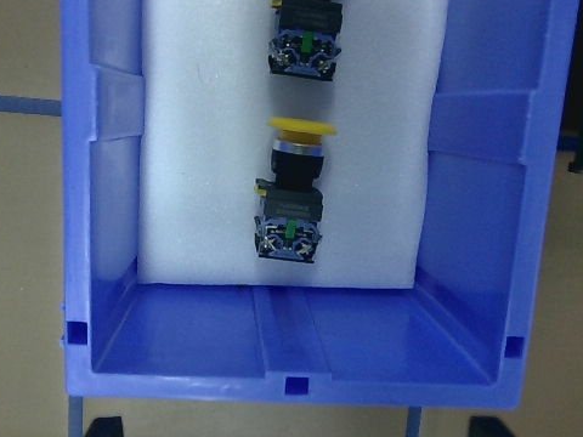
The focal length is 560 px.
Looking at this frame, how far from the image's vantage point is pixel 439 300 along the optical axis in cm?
32.2

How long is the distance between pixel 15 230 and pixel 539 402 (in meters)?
0.386

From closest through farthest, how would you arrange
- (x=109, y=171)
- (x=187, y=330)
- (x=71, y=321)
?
(x=71, y=321) < (x=109, y=171) < (x=187, y=330)

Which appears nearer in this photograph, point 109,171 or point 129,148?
point 109,171

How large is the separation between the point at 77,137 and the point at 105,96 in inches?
0.96

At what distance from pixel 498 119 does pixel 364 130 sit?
0.092 meters

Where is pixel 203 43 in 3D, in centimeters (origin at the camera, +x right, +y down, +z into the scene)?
(-5.0, -10.0, 32.1)

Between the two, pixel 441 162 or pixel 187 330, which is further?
pixel 441 162

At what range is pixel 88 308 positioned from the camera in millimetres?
237

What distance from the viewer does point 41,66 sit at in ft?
1.100

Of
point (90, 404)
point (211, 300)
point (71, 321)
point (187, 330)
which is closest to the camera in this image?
point (71, 321)

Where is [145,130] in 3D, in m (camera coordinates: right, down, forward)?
(-0.086, -0.052, 0.327)

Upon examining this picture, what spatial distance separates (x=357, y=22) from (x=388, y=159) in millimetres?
82

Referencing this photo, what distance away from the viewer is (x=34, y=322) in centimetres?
36.5

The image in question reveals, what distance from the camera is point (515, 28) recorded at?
0.260m

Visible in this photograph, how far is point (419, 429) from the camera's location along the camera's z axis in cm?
41.4

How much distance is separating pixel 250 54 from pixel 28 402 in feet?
0.907

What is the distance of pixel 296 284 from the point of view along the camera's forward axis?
1.157 ft

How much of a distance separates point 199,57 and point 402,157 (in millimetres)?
134

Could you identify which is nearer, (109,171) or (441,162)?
(109,171)

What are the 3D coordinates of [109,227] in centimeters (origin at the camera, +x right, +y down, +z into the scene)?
(-8.7, 0.4, 26.7)

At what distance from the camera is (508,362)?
0.831 feet

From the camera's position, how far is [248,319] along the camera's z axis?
0.305m
